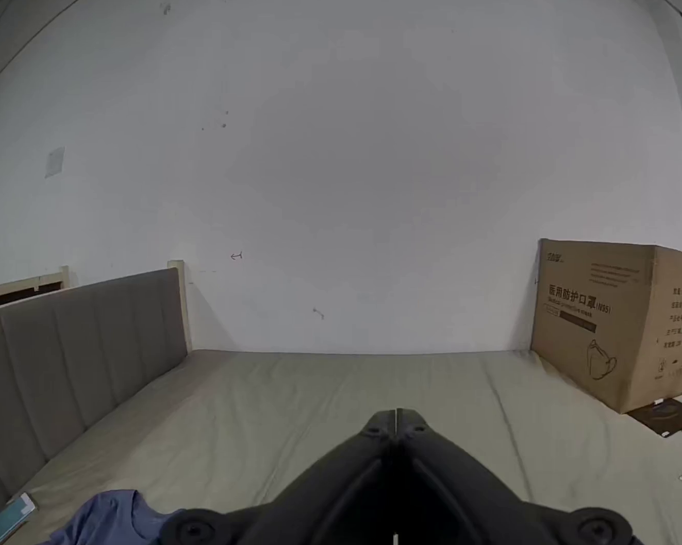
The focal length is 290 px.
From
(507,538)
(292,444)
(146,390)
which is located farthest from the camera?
(146,390)

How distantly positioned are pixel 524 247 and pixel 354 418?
0.949 m

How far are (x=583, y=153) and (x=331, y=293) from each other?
1315mm

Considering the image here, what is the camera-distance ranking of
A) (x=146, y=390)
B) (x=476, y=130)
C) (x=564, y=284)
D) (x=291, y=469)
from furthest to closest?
(x=476, y=130) → (x=564, y=284) → (x=146, y=390) → (x=291, y=469)

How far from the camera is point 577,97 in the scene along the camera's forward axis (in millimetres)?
931

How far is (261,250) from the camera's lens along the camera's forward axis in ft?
3.709

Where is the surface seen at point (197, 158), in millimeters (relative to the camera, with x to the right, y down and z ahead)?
(-619, -477, 1110)

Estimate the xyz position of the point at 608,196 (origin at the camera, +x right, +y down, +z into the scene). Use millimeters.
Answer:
(1255, -407, 979)

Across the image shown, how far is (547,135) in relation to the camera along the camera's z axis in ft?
3.217

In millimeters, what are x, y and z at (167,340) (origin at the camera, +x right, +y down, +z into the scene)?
(-670, 243, 993)

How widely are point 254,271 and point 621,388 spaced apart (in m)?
1.327

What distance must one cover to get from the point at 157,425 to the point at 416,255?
3.336ft

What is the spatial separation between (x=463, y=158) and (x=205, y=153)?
1.048 meters

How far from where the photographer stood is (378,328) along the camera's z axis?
3.706 feet

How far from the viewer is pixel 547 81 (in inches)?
37.06

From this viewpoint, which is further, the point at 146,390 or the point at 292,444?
the point at 146,390

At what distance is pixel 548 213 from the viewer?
1.025m

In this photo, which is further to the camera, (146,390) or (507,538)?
(146,390)

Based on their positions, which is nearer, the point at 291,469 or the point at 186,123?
the point at 291,469

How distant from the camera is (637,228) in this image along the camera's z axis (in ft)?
3.204

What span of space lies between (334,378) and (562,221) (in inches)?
45.14

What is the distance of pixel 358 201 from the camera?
3.559ft

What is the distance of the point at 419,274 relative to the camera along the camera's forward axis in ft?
3.600
